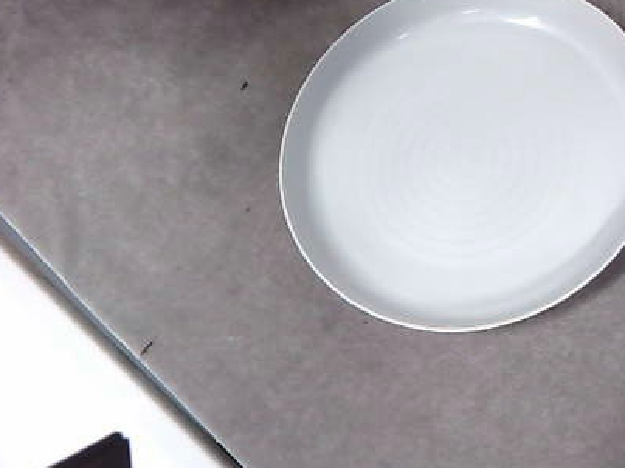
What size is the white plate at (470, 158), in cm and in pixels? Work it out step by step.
Real span: about 18.5 cm
Opposite edges: (335, 289), (607, 17)
Apparent span = sqrt((607 - 335)^2 + (289 - 17)^2) = 385 px
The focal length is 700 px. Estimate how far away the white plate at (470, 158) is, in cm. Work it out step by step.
Depth = focal length * real span / apparent span = 700 * 18.5 / 385 = 33.6 cm
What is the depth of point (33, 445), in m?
0.38
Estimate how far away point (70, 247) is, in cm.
40.8
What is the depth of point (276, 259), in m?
0.37
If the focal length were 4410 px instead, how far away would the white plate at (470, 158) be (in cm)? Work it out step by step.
Depth = focal length * real span / apparent span = 4410 * 18.5 / 385 = 211.9 cm
